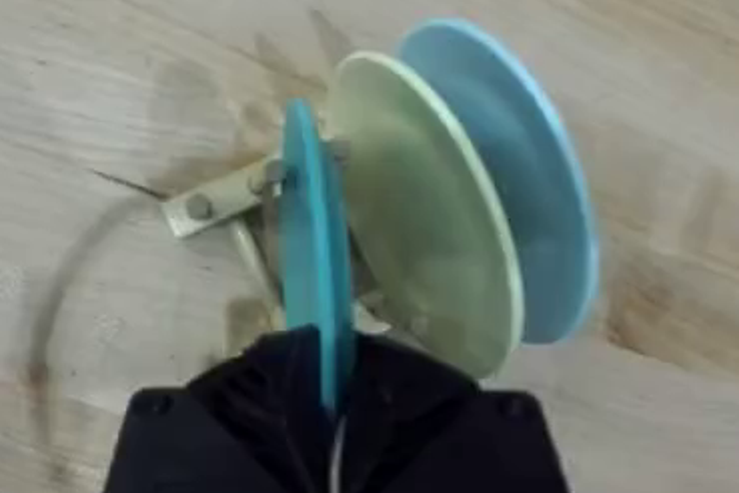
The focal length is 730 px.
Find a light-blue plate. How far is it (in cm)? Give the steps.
Pixel: (463, 63)
Endpoints: (451, 21), (582, 320)
Size in the image = √((582 - 451)² + (320 - 21)²) = 326 px
Real size ≈ 9.7 cm
Distance = focal length · real size / size in the image = 730 · 9.7 / 326 = 21.7 cm
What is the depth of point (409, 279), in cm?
26.7
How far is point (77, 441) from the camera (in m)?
0.30
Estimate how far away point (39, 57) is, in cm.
28.6
